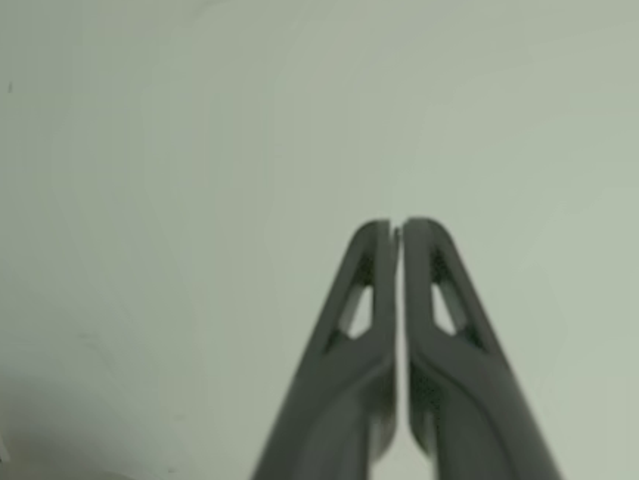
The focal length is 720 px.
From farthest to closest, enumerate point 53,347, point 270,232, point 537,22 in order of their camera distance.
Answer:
point 53,347 > point 270,232 > point 537,22

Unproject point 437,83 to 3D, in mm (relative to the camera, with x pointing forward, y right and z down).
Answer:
(574, 96, -128)

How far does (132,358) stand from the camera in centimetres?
77.7

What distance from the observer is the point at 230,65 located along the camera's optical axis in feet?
1.905

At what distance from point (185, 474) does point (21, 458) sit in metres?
0.190

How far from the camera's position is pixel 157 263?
703 mm

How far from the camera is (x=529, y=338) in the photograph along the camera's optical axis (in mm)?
721

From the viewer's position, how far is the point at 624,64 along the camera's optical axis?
1.805 feet

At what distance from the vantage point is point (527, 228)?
0.648 meters

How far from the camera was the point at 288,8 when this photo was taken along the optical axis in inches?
21.60

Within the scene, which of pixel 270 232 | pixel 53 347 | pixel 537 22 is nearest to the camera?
pixel 537 22

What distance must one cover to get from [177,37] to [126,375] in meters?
0.385

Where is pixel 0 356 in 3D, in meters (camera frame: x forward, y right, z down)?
(0.792, -0.332, 0.120)

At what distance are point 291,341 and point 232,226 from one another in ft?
0.480

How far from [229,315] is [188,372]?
0.095m

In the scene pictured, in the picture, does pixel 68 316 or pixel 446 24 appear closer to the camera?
pixel 446 24

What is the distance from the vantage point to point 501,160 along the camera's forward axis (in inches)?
24.02

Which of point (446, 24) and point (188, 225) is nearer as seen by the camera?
point (446, 24)

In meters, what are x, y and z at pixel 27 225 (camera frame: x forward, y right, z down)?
(0.690, -0.269, -0.015)

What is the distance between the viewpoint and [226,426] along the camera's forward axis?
82.5cm

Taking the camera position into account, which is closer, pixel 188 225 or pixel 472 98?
pixel 472 98

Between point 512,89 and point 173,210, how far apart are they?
31.8 centimetres

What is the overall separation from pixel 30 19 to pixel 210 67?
0.144 m
